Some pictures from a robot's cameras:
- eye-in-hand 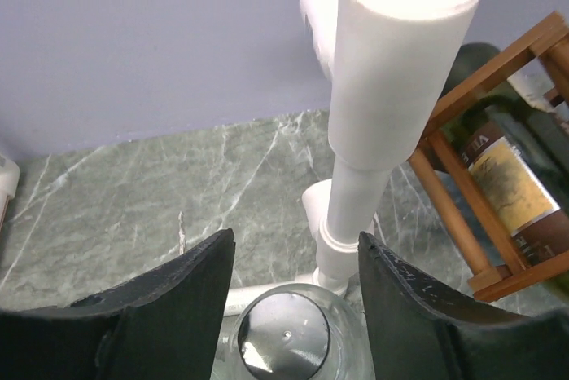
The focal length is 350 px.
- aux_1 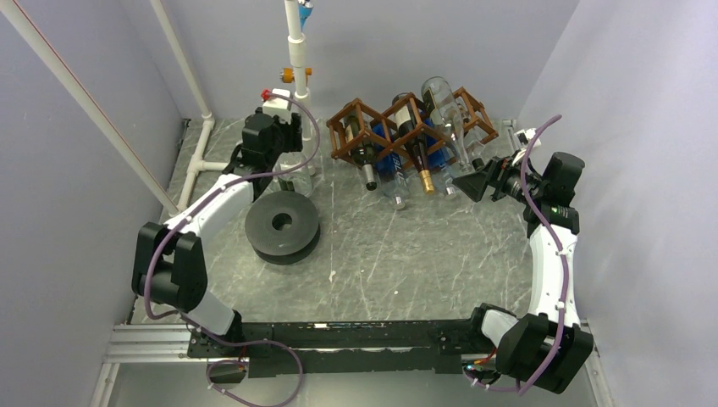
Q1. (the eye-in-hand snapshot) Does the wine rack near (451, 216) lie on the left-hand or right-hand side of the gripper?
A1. Right.

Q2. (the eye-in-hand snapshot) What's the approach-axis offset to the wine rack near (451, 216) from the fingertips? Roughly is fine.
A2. About 6 cm.

